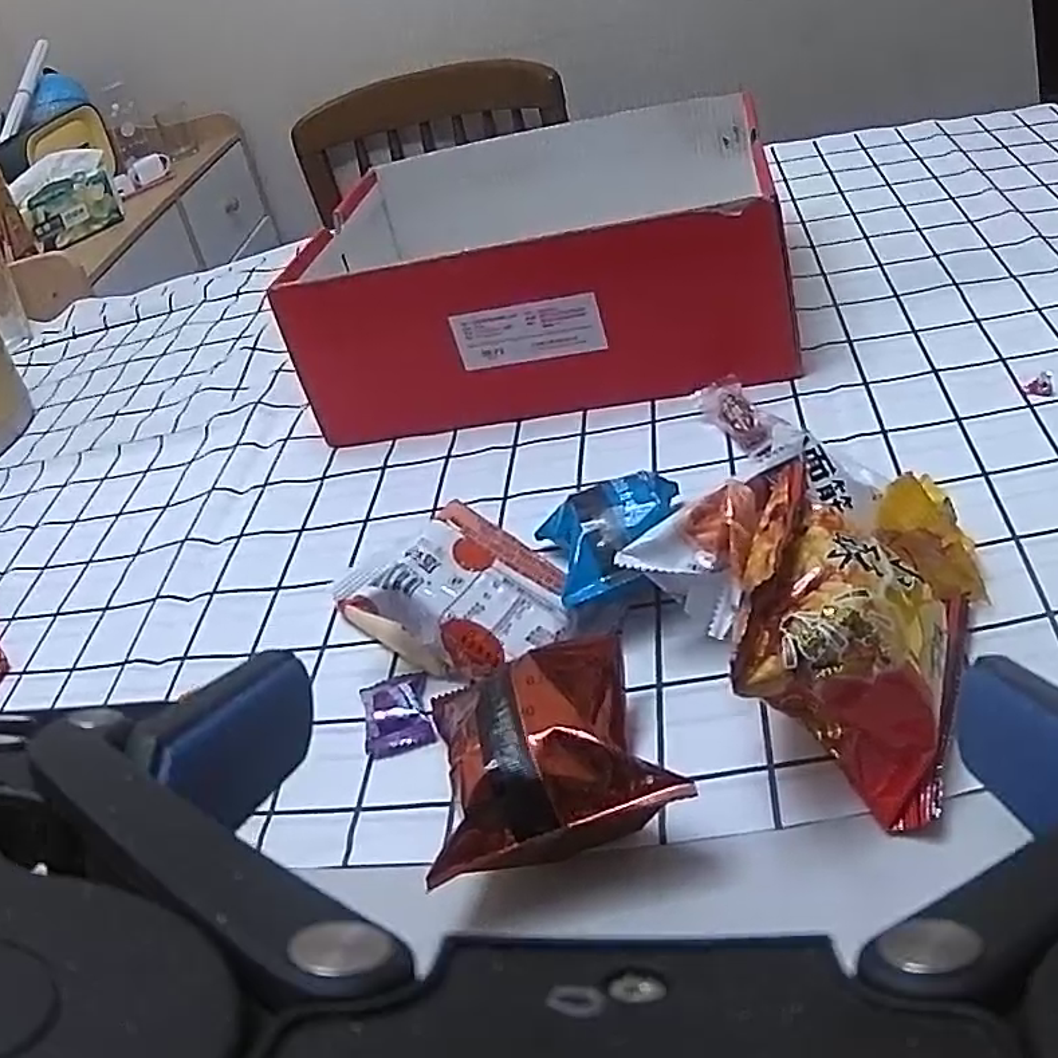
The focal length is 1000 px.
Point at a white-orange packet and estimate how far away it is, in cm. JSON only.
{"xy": [457, 601], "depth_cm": 37.7}
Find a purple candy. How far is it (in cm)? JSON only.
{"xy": [396, 711], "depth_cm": 36.9}
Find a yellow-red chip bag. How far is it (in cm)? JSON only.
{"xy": [857, 628], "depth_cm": 28.3}
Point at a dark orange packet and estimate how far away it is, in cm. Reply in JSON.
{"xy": [547, 752], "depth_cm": 29.1}
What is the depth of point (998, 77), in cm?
148.2
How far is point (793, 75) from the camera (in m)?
1.466
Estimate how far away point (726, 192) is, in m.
0.686
